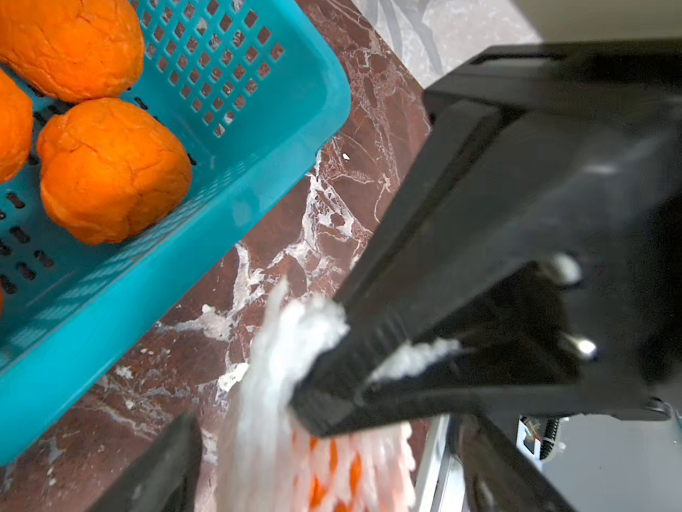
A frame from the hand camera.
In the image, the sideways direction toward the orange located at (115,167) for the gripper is left.
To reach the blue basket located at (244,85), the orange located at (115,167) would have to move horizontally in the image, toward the right.
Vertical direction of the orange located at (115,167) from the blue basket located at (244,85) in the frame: down
